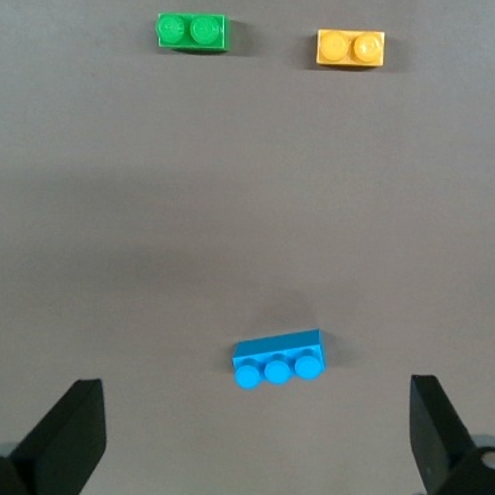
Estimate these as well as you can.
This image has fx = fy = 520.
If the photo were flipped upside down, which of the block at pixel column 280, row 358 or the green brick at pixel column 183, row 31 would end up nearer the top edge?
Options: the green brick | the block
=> the block
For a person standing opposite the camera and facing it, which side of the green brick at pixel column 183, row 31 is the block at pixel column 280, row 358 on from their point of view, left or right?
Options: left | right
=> left
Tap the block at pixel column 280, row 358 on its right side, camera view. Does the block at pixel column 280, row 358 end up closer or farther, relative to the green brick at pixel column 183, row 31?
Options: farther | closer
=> closer
